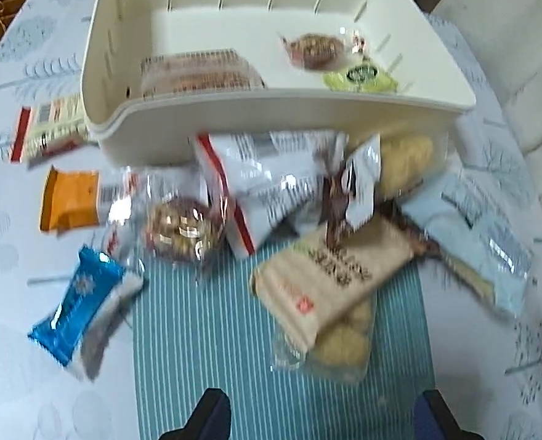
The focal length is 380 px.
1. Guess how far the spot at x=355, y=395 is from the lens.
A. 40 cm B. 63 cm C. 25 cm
C. 25 cm
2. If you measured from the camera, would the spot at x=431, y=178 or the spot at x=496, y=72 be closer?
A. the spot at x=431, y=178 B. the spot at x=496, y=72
A. the spot at x=431, y=178
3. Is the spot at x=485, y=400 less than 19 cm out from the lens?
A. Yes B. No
B. No
